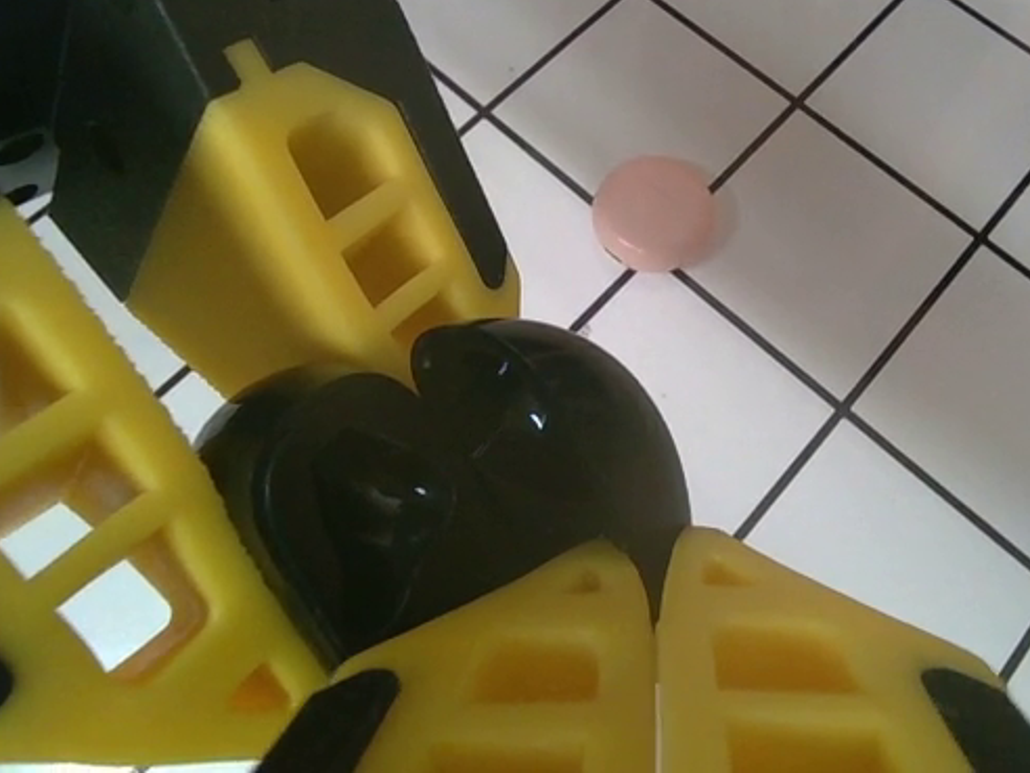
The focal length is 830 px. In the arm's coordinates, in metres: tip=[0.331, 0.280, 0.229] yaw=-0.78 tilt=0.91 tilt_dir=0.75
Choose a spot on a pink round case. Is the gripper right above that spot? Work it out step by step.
Pink round case: at (654, 212)
Spot straight below the gripper: (622, 643)
Gap right in the image ≈ 0.013 m
Gap up in the image ≈ 0.158 m
Image right, in the arm's axes = (cos(yaw), sin(yaw)) = (cos(-0.78), sin(-0.78)) = (0.711, -0.703)
Image up, in the arm's axes = (-sin(yaw), cos(yaw)) = (0.703, 0.711)
Move = gap right × image right + gap up × image up = 0.013 × (0.711, -0.703) + 0.158 × (0.703, 0.711) = (0.120, 0.103) m
Goal = tip + move = (0.331, 0.280) + (0.120, 0.103) = (0.451, 0.383) m
Length of the move = √(0.120² + 0.103²) = 0.158 m
Lined up (within 0.02 m)? 0.158 ≥ 0.02, so no
